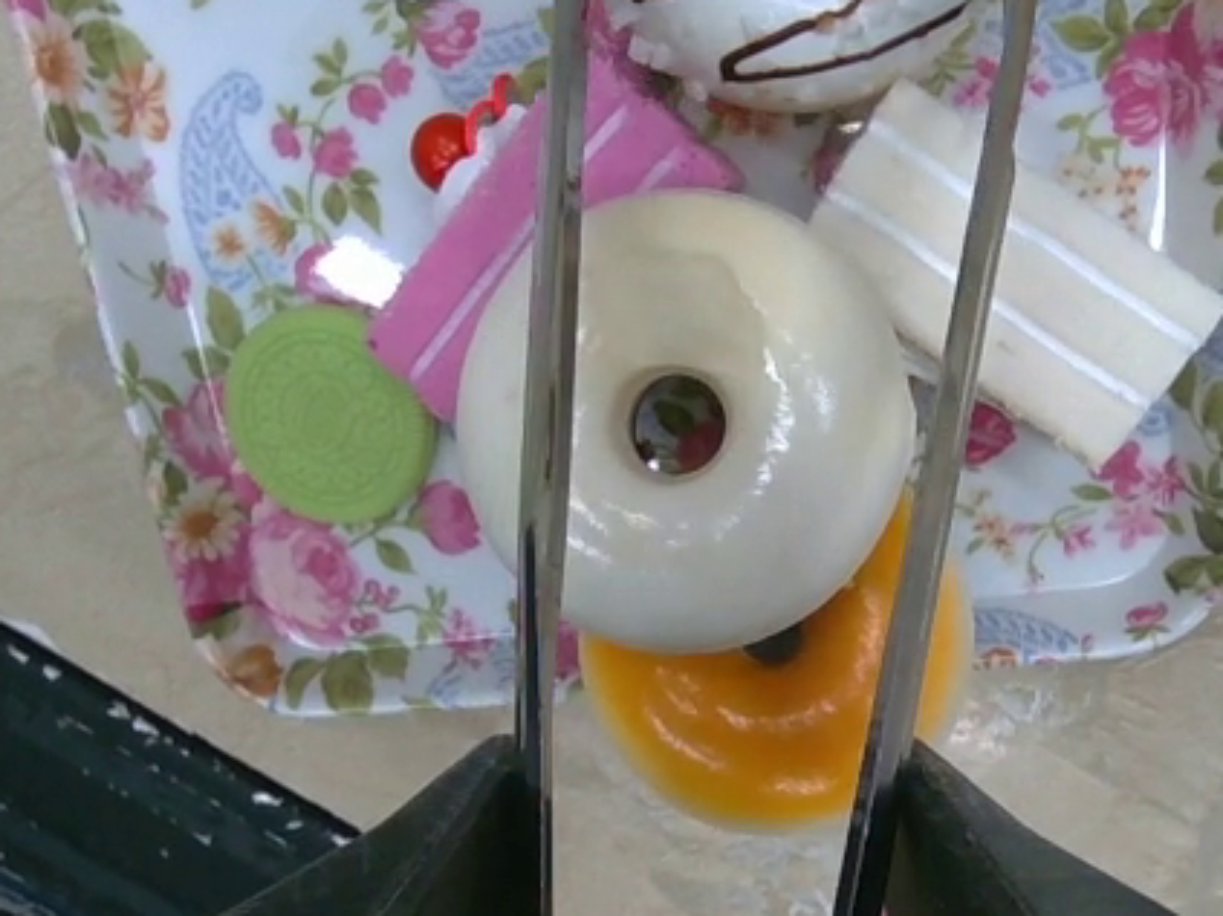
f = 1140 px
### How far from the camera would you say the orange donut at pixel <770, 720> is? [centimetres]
19.7 centimetres

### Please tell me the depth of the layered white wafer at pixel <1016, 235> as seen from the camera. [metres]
0.180 metres

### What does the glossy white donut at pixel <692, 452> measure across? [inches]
2.0 inches

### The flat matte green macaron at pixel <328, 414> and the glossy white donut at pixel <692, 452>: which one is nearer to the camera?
the glossy white donut

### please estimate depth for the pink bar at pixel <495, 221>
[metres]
0.190 metres

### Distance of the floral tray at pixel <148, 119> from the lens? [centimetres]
21.9 centimetres

